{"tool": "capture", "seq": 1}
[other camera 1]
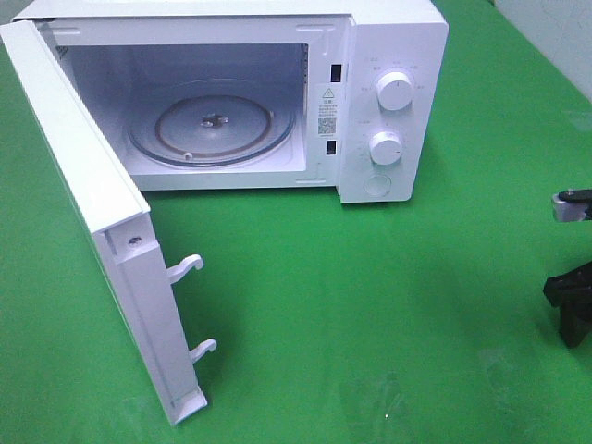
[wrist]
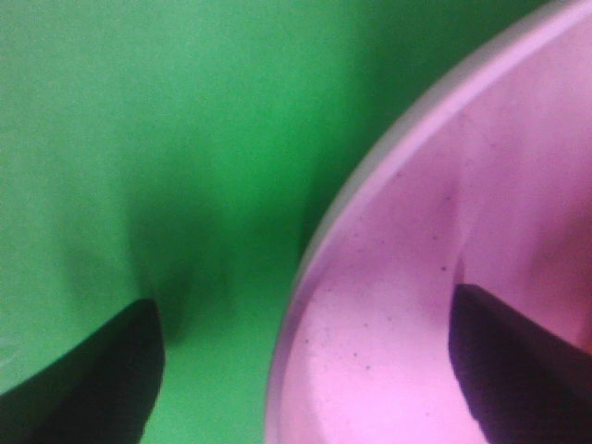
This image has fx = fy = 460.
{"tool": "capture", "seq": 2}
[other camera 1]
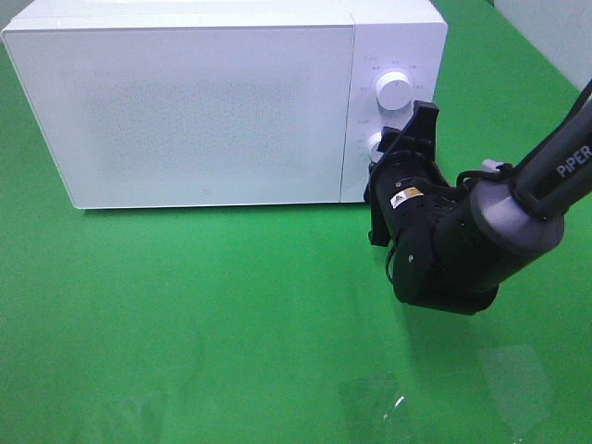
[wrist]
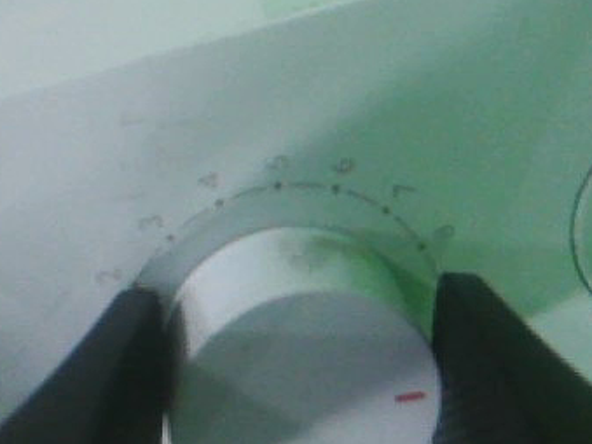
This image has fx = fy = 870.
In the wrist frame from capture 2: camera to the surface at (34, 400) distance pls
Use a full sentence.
The camera sees the surface at (34, 400) at a depth of 0.086 m.
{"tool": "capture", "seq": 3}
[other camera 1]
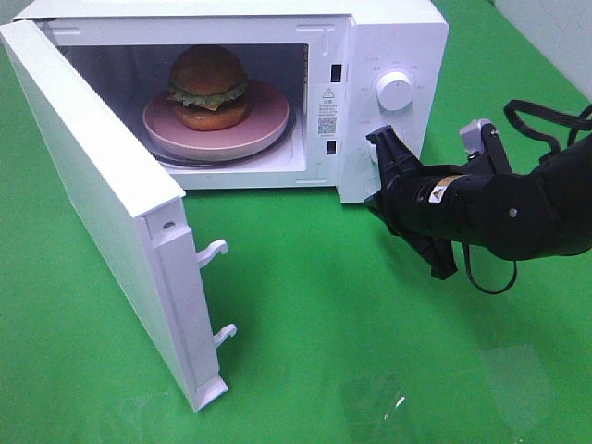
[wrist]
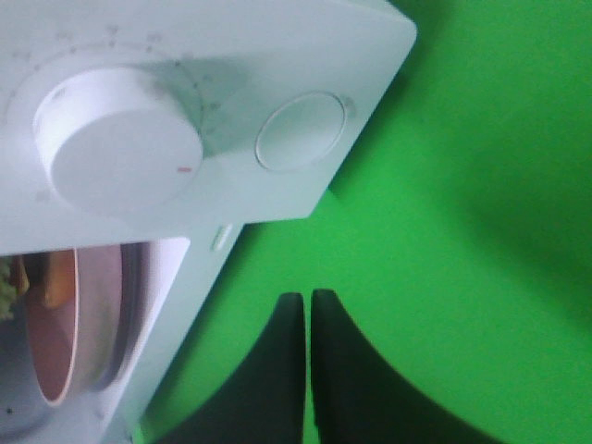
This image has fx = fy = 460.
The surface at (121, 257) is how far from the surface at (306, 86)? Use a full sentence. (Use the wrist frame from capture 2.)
The distance of the surface at (306, 86) from the surface at (121, 257) is about 0.034 m.
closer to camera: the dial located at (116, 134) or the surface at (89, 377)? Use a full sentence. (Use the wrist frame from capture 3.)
Out of the dial located at (116, 134) and the surface at (89, 377), closest to the camera is the dial located at (116, 134).
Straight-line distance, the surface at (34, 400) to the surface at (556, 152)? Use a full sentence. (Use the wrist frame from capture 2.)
The real-world distance between the surface at (34, 400) and the surface at (556, 152) is approximately 0.077 m.
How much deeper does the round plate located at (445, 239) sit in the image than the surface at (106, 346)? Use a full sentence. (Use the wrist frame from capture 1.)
Compared with the surface at (106, 346), the round plate located at (445, 239) is farther from the lens by 0.022 m.
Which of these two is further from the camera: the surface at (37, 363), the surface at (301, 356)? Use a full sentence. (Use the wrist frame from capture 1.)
Between the surface at (301, 356) and the surface at (37, 363), the one that lies farther from the camera is the surface at (301, 356).
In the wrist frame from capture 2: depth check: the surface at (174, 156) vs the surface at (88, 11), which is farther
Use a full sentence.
Of the surface at (174, 156) and the surface at (88, 11), the one with the larger depth is the surface at (88, 11).
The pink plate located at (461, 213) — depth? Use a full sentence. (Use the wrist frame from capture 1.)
The pink plate located at (461, 213) appears at a camera distance of 0.111 m.
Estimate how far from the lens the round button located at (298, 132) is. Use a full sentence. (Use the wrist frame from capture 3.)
The photo places the round button located at (298, 132) at a depth of 0.149 m.
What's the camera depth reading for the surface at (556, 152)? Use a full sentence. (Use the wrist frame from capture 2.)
The surface at (556, 152) has a depth from the camera of 0.124 m.
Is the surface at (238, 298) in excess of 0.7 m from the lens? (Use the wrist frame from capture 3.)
No
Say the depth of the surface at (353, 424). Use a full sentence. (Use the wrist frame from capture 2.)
The range from the camera to the surface at (353, 424) is 0.116 m.
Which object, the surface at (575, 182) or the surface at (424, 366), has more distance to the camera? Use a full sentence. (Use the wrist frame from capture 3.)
Comparing how far the surface at (575, 182) and the surface at (424, 366) are from the camera, the farther is the surface at (424, 366).
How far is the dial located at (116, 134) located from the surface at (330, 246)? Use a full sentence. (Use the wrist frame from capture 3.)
From the dial located at (116, 134) to the surface at (330, 246) it is 0.127 m.
